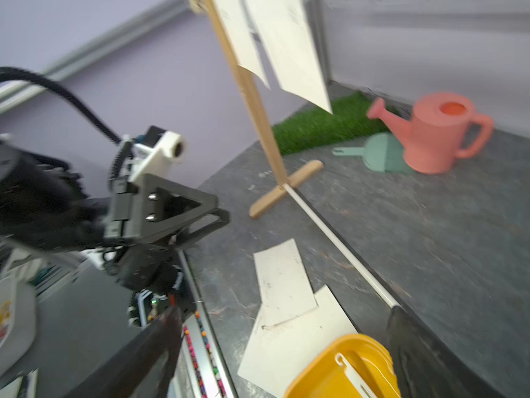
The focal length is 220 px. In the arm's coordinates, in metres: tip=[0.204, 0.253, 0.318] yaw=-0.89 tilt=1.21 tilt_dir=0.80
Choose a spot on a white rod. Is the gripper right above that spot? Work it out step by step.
White rod: at (365, 272)
Spot straight below the gripper: (348, 379)
Error right in the image: about 0.051 m
Error up in the image: about 0.133 m
Image right, in the arm's axes = (cos(yaw), sin(yaw)) = (cos(-0.89), sin(-0.89)) = (0.629, -0.777)
Image up, in the arm's axes = (-sin(yaw), cos(yaw)) = (0.777, 0.629)
Move = error right * image right + error up * image up = 0.051 * (0.629, -0.777) + 0.133 * (0.777, 0.629) = (0.135, 0.044) m
Goal = tip + move = (0.204, 0.253) + (0.135, 0.044) = (0.339, 0.297) m
Distance to move = sqrt(0.135^2 + 0.044^2) = 0.142 m
Lined up (within 0.02 m)? 0.142 >= 0.02, so no
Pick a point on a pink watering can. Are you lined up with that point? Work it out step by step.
Pink watering can: at (431, 136)
Spot straight below the gripper: (348, 379)
Error right in the image: about 0.214 m
Error up in the image: about 0.318 m
Image right, in the arm's axes = (cos(yaw), sin(yaw)) = (cos(-0.89), sin(-0.89)) = (0.629, -0.777)
Image up, in the arm's axes = (-sin(yaw), cos(yaw)) = (0.777, 0.629)
Move = error right * image right + error up * image up = 0.214 * (0.629, -0.777) + 0.318 * (0.777, 0.629) = (0.382, 0.034) m
Goal = tip + move = (0.204, 0.253) + (0.382, 0.034) = (0.586, 0.287) m
Distance to move = sqrt(0.382^2 + 0.034^2) = 0.384 m
Lined up (within 0.02 m)? 0.384 >= 0.02, so no
